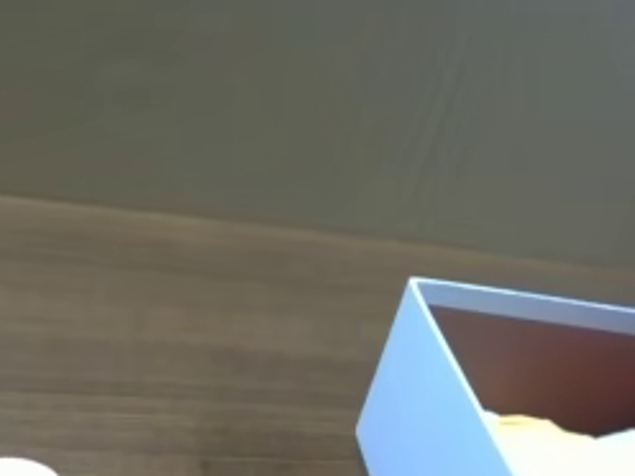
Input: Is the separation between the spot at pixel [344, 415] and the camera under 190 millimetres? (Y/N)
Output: N
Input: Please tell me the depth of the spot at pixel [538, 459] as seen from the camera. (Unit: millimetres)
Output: About 337 millimetres.
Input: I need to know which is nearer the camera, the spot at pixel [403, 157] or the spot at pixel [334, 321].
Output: I'd say the spot at pixel [334, 321].
